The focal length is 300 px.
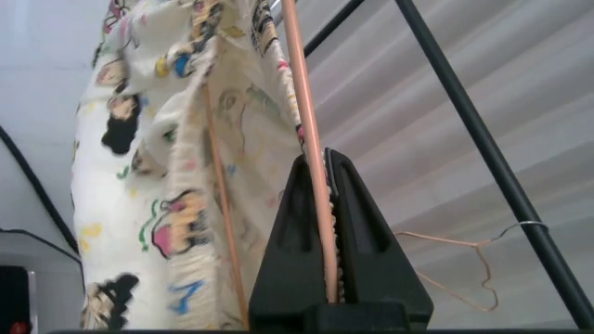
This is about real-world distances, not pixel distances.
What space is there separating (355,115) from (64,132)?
3.715 ft

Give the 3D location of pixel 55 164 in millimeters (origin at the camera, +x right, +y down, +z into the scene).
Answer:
(-850, 0, 1045)

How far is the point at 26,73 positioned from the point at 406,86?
142.9 cm

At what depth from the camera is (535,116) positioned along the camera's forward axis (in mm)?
772

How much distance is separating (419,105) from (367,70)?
286 mm

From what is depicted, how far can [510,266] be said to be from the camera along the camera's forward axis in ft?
2.57

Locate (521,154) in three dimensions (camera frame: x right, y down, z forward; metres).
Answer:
(0.604, -0.027, 0.784)

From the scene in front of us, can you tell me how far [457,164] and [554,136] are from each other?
24.7 cm

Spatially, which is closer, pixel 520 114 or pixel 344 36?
pixel 520 114

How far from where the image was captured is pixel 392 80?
1134mm

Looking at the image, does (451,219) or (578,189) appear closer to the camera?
(578,189)

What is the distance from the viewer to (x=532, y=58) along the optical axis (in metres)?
0.79

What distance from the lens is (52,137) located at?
42.45 inches

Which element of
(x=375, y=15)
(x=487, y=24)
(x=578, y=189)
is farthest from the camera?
(x=375, y=15)

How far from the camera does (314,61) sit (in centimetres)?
141.6

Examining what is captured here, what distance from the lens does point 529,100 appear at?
785 mm

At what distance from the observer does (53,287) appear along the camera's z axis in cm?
71.5

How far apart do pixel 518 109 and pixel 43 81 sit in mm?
1630

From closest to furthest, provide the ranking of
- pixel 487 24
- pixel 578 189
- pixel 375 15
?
pixel 578 189 → pixel 487 24 → pixel 375 15

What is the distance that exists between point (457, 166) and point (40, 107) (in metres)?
1.48

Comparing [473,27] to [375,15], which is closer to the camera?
[473,27]

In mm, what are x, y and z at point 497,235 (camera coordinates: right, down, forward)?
(566, 196, 820)

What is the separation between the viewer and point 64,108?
45.09 inches
